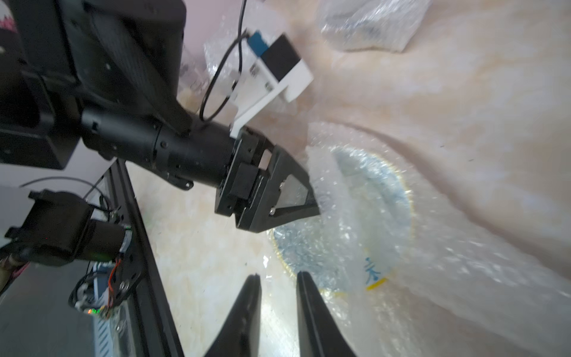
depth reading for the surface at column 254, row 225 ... 161 mm
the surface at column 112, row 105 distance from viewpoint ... 124 mm
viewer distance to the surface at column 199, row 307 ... 261 mm
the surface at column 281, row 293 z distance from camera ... 221 mm
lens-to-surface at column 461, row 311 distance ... 152 mm
